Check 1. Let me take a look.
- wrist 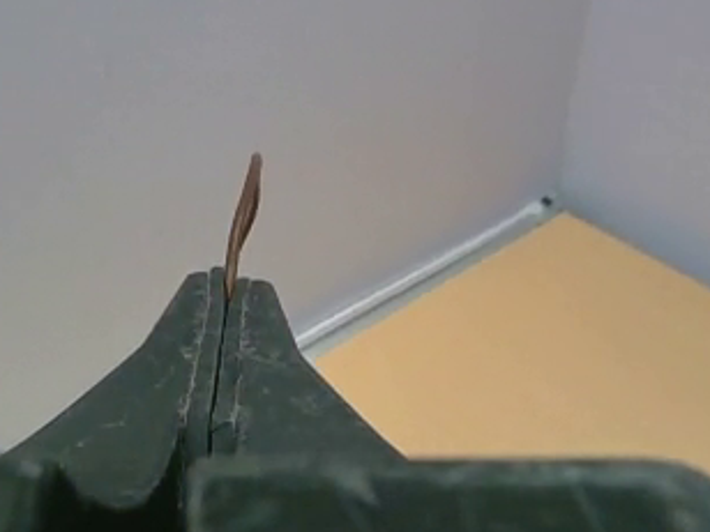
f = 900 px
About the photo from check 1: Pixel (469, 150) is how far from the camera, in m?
0.904 meters
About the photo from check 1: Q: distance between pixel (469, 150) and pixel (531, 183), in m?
0.143 meters
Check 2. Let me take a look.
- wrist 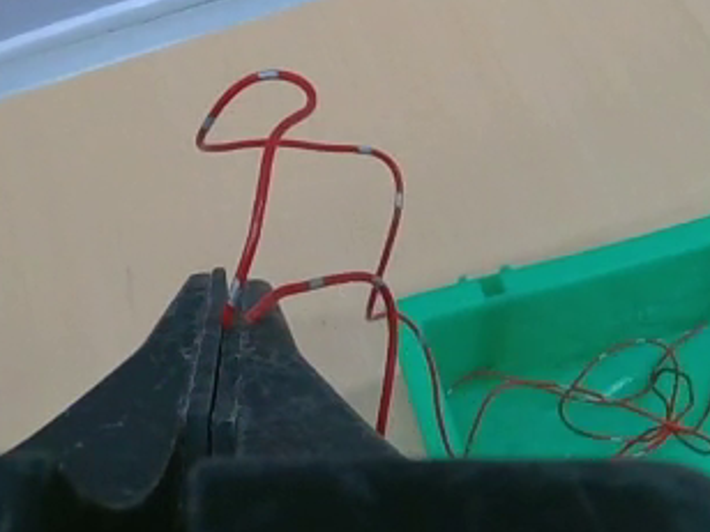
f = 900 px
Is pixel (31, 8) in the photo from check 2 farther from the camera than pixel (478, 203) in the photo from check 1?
Nope
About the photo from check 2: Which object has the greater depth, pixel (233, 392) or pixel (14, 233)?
Pixel (14, 233)
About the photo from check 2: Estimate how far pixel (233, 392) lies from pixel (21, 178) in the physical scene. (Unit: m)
0.352 meters
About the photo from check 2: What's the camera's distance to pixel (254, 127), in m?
0.415 meters
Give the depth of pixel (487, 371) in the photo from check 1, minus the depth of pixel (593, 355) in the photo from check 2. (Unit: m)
0.478 meters
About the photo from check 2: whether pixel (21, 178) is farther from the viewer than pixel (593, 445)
Yep
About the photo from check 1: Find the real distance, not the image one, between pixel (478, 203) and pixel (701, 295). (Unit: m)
0.235 meters
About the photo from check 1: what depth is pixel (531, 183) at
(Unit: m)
1.020 meters
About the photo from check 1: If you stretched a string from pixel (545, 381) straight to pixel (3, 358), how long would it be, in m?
0.462 meters
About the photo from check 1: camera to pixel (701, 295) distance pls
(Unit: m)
0.928 meters
